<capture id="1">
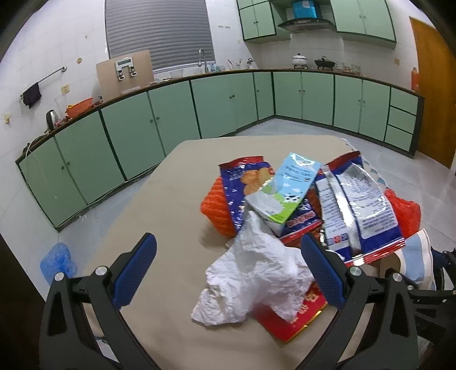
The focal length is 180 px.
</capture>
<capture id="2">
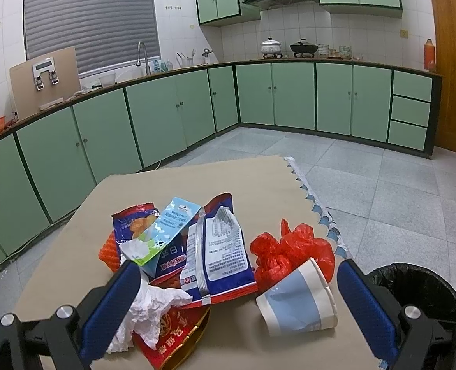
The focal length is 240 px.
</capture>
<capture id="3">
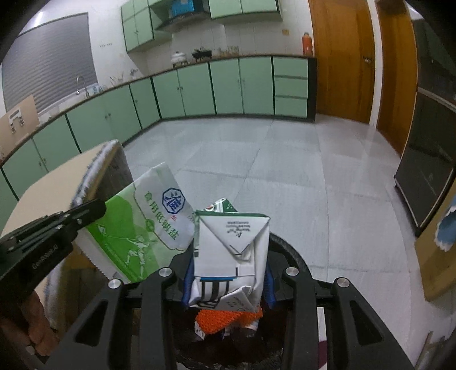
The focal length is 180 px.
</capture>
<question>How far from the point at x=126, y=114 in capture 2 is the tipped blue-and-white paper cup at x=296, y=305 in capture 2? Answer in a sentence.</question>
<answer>The actual distance between the tipped blue-and-white paper cup at x=296, y=305 in capture 2 and the point at x=126, y=114 in capture 2 is close to 1.80 m.</answer>
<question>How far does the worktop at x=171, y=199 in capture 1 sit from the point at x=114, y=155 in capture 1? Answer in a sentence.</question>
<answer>The direct distance between the point at x=114, y=155 in capture 1 and the worktop at x=171, y=199 in capture 1 works out to 1.27 m.</answer>
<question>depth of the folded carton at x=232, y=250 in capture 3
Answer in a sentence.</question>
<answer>The folded carton at x=232, y=250 in capture 3 lies at roughly 0.08 m from the camera.</answer>
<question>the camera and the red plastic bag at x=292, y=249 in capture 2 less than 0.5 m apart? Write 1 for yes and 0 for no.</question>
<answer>1</answer>
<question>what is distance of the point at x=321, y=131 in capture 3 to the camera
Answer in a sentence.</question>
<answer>The camera is separated from the point at x=321, y=131 in capture 3 by 1.56 m.</answer>
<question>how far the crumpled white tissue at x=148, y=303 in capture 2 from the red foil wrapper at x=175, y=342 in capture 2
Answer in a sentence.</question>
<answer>Measured in 3D, the distance from the crumpled white tissue at x=148, y=303 in capture 2 to the red foil wrapper at x=175, y=342 in capture 2 is 0.05 m.</answer>
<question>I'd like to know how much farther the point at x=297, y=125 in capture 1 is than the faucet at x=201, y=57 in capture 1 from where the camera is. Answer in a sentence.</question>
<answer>From the camera, the point at x=297, y=125 in capture 1 is more distant than the faucet at x=201, y=57 in capture 1 by 0.38 m.</answer>
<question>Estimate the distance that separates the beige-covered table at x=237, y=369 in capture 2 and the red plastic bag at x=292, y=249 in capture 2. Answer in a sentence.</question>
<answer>The beige-covered table at x=237, y=369 in capture 2 and the red plastic bag at x=292, y=249 in capture 2 are 0.16 m apart.</answer>
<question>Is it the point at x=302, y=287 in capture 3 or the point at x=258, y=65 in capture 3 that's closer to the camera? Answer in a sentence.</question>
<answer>Checking the point at x=302, y=287 in capture 3 against the point at x=258, y=65 in capture 3, the one with less depth is the point at x=302, y=287 in capture 3.</answer>
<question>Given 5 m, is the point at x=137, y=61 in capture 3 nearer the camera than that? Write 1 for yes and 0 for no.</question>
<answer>1</answer>
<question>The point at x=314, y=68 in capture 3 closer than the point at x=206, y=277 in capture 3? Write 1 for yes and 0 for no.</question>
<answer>0</answer>
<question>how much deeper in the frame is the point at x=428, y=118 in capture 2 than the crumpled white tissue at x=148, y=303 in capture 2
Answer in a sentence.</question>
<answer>With the crumpled white tissue at x=148, y=303 in capture 2 set to zero depth, the point at x=428, y=118 in capture 2 sits at 1.26 m.</answer>
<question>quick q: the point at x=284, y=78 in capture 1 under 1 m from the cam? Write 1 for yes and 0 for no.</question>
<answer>0</answer>
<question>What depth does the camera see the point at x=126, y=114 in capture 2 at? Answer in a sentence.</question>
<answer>The depth of the point at x=126, y=114 in capture 2 is 1.66 m.</answer>
